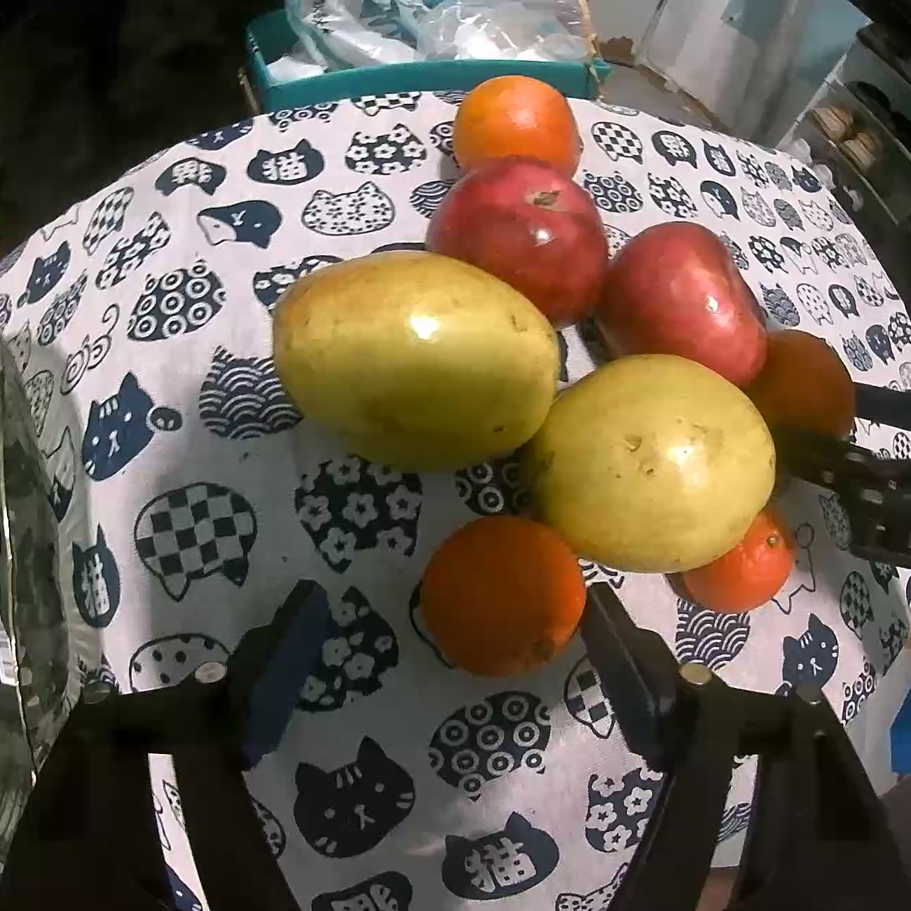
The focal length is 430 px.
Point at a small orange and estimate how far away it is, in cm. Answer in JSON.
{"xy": [502, 597], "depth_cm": 9.7}
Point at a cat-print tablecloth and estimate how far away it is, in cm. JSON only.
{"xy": [383, 701], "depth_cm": 11.7}
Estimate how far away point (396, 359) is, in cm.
9.1
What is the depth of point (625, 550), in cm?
10.9
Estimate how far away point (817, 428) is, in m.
0.13
